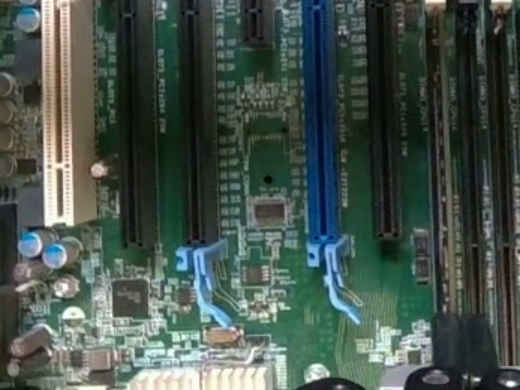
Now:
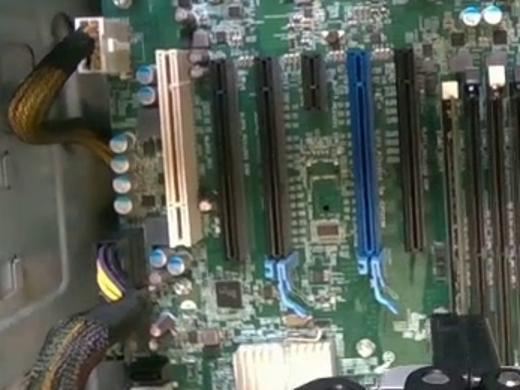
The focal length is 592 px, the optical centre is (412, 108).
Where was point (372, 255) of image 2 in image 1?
[327, 242]
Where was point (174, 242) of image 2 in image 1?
[51, 218]
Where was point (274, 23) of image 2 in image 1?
out of view
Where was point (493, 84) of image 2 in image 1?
[496, 6]
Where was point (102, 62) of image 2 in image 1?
out of view
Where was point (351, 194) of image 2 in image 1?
[302, 160]
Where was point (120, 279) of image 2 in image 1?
out of view
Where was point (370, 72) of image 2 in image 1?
out of view
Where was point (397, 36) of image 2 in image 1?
out of view
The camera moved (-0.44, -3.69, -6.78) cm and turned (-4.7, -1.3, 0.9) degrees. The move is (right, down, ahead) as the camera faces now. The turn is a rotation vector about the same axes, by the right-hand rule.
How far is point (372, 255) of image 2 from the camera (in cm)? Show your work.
In image 1: (327, 242)
Lens distortion: small
Corrected for the turn = (327, 242) rotated by (4.7, 1.3, -0.9) degrees = (344, 193)
Parallax in y = 193 - 255 = -62 px
Pixels from centre = 193 - 108 = 85 px
Depth = (focal length × move down - pixels from centre × move ahead) / parallax = (592 × (-3.69) - 85 × (-6.78)) / (-62) = (-2184.48 - (-576.3)) / (-62) = -1608.18 / (-62) = 25.9 cm
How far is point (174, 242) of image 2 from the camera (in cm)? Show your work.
In image 1: (51, 218)
Lens distortion: small
Corrected for the turn = (51, 218) rotated by (4.7, 1.3, -0.9) degrees = (75, 173)
Parallax in x = 75 - 174 = -99 px
Pixels from centre = 75 - 412 = -337 px
Depth = (focal length × move right - pixels from centre × move ahead) / parallax = (592 × (-0.44) - (-337) × (-6.78)) / (-99) = (-260.48 - 2284.86) / (-99) = -2545.34 / (-99) = 25.7 cm
